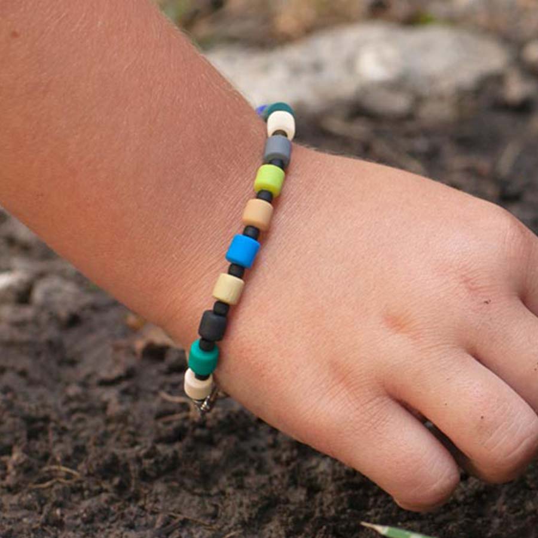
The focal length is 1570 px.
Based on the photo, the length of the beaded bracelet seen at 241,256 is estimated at 6.0 centimetres.
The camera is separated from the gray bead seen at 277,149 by 31.3 centimetres.
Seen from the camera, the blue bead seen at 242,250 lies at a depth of 30.0 centimetres.
